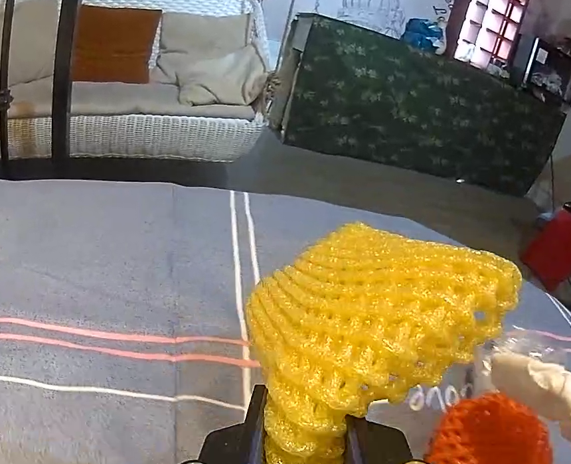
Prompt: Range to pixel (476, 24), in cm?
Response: 227.1

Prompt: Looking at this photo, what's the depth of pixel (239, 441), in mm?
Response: 82

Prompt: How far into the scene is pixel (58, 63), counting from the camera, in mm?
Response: 586

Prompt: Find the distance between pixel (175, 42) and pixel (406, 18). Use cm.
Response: 155.3

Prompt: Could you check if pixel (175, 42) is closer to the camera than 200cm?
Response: yep

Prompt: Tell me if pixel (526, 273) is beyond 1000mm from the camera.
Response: yep

